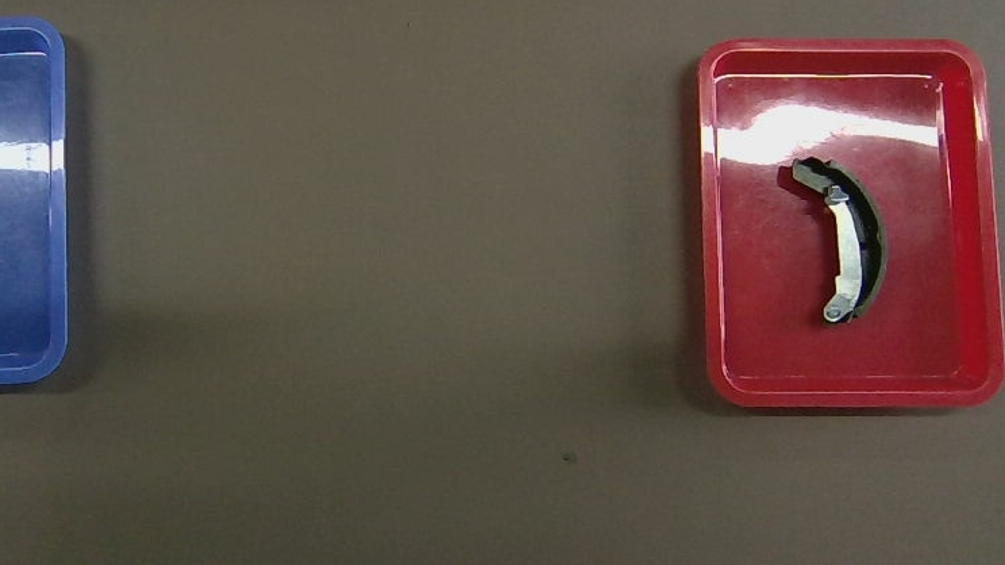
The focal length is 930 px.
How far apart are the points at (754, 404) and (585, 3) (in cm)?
40.4
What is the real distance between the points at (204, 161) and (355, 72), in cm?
16.6
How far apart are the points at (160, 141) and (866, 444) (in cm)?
70.7
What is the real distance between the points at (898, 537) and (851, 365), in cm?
15.4
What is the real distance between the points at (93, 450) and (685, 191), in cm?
59.3
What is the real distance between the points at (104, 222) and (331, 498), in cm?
32.7
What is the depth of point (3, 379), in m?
0.824
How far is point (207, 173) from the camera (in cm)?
86.8
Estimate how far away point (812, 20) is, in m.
0.881
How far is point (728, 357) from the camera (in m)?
0.827
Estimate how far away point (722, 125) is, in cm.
85.5
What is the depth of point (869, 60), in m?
0.856
